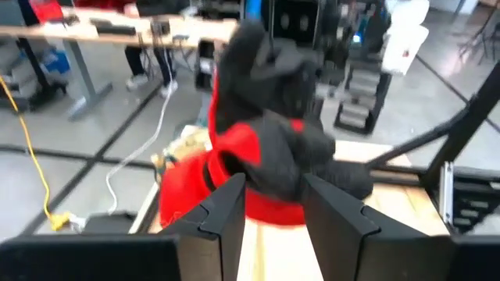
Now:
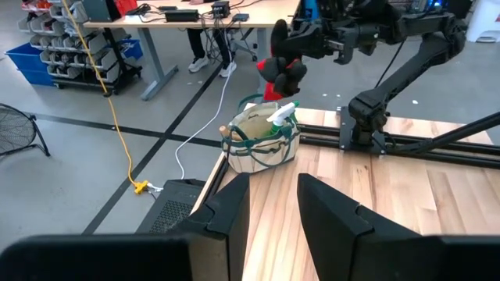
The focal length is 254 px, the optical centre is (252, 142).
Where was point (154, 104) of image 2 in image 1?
[82, 123]
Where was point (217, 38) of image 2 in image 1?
[157, 56]
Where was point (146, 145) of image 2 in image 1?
[69, 171]
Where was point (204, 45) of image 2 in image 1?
[142, 62]
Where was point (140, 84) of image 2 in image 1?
[65, 101]
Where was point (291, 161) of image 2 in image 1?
hidden
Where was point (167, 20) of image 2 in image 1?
[99, 34]
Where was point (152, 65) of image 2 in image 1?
[81, 81]
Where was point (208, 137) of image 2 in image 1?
[145, 160]
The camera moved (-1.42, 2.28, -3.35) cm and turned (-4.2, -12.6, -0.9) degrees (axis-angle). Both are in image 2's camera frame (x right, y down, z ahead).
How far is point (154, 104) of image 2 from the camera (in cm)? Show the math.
Match in image 1: (82, 123)
Lens distortion: small
Corrected for the turn = (82, 123) rotated by (4.2, 12.6, 0.9) degrees = (153, 105)
Disparity in x = 153 − 154 = -1 px, too small to triangulate
Depth ≈ 260.6 cm
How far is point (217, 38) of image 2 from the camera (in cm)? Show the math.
Match in image 1: (157, 56)
Lens distortion: small
Corrected for the turn = (157, 56) rotated by (4.2, 12.6, 0.9) degrees = (216, 39)
Disparity in x = 216 − 217 = -1 px, too small to triangulate
Depth ≈ 262.0 cm
